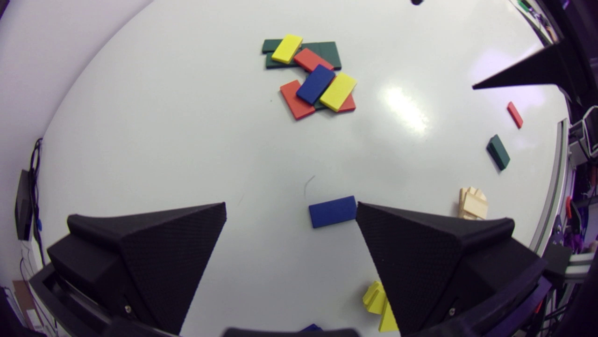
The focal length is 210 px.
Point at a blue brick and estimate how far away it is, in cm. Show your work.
Position in the image: (332, 211)
Edge pixels: (330, 200), (336, 223)
Span in the image = √((336 - 330)² + (223 - 200)²) = 24 px
Physical span ≈ 2.1 cm
Distance from the camera = focal length · physical span / span in the image = 210 · 2.1 / 24 = 18.4 cm
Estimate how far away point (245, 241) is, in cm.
18.5
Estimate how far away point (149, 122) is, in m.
0.23
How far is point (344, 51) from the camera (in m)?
0.23
